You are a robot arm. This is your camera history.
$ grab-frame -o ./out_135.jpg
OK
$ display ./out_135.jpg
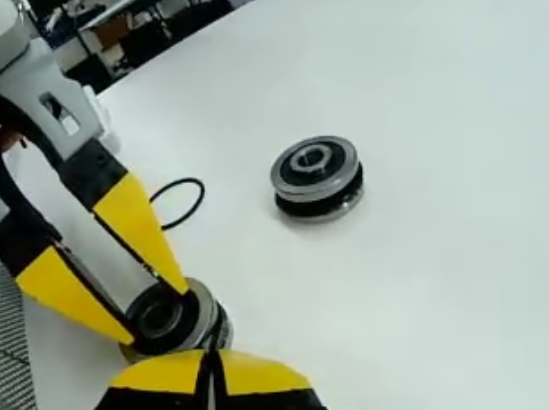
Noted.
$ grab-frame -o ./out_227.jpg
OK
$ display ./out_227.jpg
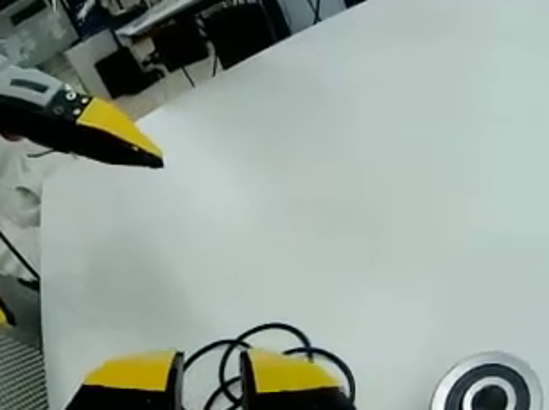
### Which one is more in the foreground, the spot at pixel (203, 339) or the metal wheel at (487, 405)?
Looks like the metal wheel at (487, 405).

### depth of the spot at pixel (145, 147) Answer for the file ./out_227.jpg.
6.7 inches or so.

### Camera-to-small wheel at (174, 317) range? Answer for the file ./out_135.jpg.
Estimated at 5.1 inches.

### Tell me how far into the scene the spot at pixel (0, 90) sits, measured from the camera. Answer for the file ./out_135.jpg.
Looks like 4.6 inches.

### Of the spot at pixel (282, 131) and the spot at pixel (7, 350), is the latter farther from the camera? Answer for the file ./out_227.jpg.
No.

